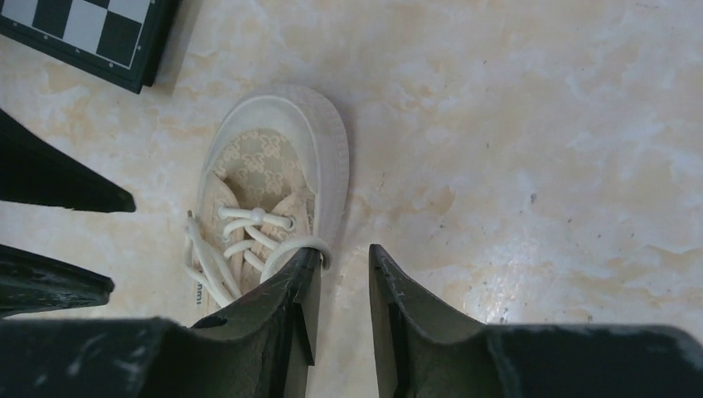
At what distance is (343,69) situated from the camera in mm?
256

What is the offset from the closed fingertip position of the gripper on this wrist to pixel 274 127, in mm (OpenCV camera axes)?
(-42, -65, 67)

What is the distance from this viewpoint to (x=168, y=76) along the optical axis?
291 mm

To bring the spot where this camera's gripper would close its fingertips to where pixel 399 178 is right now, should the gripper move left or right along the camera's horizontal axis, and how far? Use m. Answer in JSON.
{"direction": "right", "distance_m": 0.037}

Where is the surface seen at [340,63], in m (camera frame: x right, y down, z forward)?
(-0.008, -0.099, 0.256)

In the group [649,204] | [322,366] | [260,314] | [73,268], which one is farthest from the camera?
[322,366]

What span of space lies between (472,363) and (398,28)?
250 mm

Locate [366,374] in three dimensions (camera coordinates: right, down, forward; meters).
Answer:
(0.010, 0.127, 0.262)

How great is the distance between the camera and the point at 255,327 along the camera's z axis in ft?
0.213

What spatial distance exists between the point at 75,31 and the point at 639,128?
41.4 cm

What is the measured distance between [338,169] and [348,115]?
4.8 cm

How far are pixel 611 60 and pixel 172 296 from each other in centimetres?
36.1

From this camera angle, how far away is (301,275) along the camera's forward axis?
10.4 cm

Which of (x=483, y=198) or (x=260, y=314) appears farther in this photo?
(x=483, y=198)

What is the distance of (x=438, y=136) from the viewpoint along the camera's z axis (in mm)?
242

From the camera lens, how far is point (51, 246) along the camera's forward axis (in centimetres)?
33.1

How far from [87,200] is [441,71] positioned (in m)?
0.212

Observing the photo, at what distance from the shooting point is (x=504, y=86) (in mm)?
231

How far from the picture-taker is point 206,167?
236mm

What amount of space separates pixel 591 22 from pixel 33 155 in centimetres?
29.0

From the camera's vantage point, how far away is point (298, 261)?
11.6cm

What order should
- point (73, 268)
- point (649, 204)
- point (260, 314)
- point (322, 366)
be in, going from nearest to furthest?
point (260, 314) < point (73, 268) < point (649, 204) < point (322, 366)

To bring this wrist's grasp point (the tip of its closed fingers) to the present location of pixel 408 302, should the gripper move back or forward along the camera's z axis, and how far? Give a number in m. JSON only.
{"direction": "back", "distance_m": 0.064}

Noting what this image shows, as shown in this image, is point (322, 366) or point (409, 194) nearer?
point (409, 194)

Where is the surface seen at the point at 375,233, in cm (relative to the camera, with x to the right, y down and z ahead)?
(1.7, 2.3, 25.6)

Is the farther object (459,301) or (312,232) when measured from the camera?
(459,301)

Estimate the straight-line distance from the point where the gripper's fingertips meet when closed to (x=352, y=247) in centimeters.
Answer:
11.2
